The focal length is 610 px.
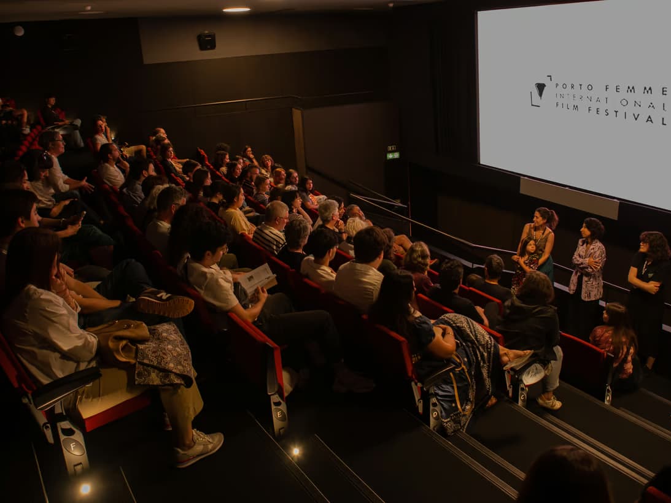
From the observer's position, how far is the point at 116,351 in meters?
2.64

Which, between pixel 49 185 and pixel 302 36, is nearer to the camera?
pixel 49 185

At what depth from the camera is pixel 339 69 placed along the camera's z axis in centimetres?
1198

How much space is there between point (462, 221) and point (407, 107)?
7.53ft

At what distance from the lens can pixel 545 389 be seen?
12.2 ft

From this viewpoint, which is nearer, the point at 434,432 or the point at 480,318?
the point at 434,432

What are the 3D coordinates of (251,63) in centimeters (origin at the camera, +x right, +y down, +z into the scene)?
(-153, -344, 1121)

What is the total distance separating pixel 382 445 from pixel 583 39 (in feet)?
17.4

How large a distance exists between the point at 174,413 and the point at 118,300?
809mm

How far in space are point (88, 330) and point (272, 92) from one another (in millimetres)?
9355

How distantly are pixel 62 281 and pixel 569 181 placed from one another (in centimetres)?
599

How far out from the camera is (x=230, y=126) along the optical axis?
11.0m

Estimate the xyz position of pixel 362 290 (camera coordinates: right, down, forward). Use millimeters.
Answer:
(153, 219, 3420)

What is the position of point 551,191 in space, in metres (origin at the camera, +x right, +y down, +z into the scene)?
(2.66, -0.74, 7.38)

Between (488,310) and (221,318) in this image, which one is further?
(488,310)

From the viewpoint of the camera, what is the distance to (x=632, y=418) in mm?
3672

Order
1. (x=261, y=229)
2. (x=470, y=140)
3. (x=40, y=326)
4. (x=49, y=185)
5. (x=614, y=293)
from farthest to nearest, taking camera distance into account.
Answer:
(x=470, y=140)
(x=614, y=293)
(x=49, y=185)
(x=261, y=229)
(x=40, y=326)

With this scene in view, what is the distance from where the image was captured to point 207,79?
11.0 metres

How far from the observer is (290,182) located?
7440mm

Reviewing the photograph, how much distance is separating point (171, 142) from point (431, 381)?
8.69 metres

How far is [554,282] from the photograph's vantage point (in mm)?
7070

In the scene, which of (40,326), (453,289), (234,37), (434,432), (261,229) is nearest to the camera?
(40,326)

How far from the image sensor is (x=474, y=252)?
7063 millimetres
